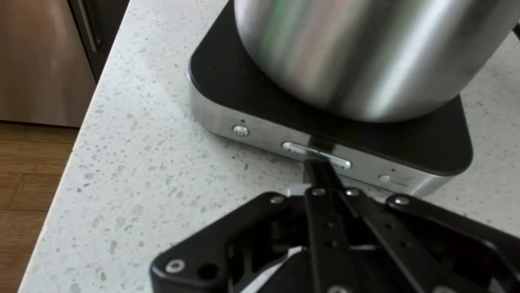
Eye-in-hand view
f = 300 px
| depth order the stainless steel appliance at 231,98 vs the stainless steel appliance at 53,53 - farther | The stainless steel appliance at 53,53 |
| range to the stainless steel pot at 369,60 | 13.8 cm |
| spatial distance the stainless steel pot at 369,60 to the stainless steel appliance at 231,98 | 7.1 cm |
